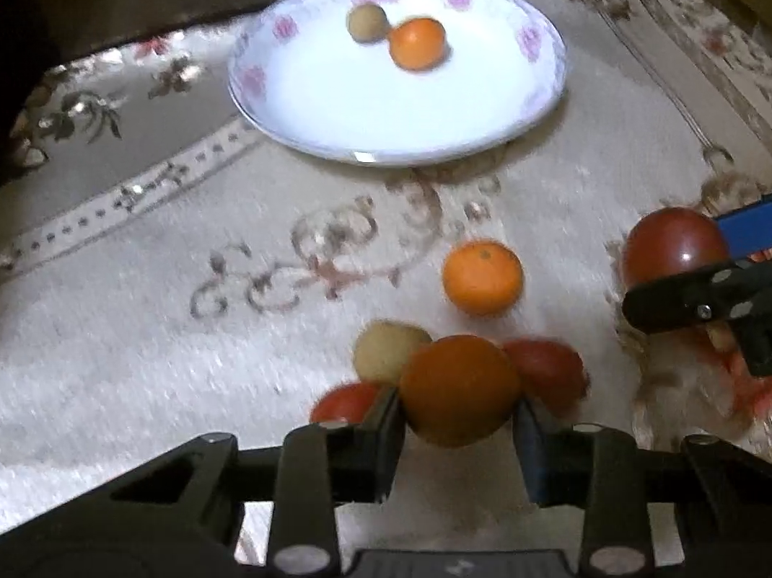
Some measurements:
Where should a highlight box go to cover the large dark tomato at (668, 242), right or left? right
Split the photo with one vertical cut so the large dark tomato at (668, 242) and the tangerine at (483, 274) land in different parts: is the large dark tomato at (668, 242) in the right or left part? right
